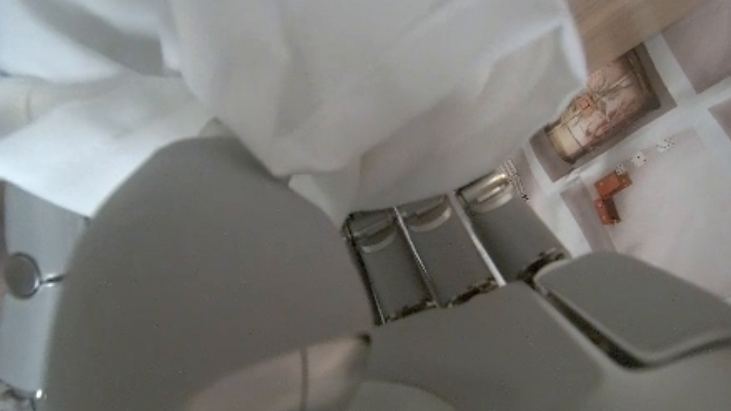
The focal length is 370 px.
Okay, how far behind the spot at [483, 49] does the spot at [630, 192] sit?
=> 39.7 centimeters
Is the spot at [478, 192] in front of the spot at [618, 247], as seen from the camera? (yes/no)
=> Yes
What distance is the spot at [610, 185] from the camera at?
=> 49.1 centimeters
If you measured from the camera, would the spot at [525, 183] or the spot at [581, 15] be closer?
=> The spot at [581, 15]
